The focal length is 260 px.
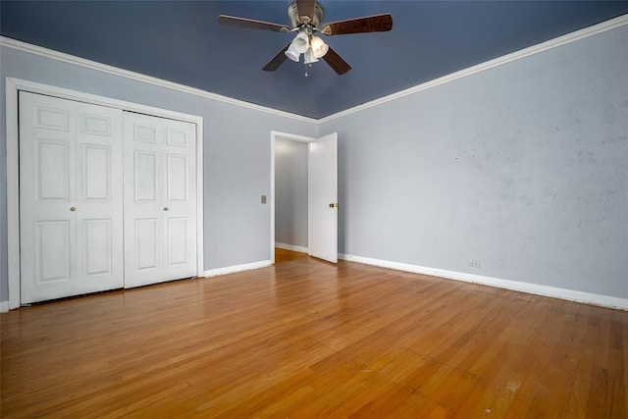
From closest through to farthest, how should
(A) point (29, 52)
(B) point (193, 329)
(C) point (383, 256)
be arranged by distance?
(B) point (193, 329) < (A) point (29, 52) < (C) point (383, 256)

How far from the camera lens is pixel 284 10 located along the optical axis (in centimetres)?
218

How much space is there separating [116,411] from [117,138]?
291 centimetres

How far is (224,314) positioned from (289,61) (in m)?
2.79

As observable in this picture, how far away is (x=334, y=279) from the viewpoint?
3533mm

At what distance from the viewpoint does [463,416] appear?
4.07 feet

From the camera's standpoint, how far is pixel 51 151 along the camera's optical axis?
2.71 m

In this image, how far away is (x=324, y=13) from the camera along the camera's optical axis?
219 cm

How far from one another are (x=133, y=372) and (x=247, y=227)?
2660 mm

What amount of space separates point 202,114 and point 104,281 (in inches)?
96.8

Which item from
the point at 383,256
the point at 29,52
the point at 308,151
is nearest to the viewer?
the point at 29,52

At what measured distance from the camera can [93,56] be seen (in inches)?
110

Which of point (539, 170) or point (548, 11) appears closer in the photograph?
point (548, 11)

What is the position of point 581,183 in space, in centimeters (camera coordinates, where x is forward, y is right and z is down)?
(256, 266, -25)

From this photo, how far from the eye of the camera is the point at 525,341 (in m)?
1.91

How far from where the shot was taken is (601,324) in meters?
2.14

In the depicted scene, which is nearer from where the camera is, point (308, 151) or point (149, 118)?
point (149, 118)

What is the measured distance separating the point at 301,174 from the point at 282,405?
15.5 feet

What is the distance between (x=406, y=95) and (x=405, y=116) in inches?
11.7

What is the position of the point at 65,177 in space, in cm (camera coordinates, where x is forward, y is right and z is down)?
(279, -268, -35)

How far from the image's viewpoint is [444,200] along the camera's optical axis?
349 centimetres

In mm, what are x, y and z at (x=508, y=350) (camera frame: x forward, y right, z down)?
(1798, 1356, 984)

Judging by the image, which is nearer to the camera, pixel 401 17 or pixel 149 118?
pixel 401 17
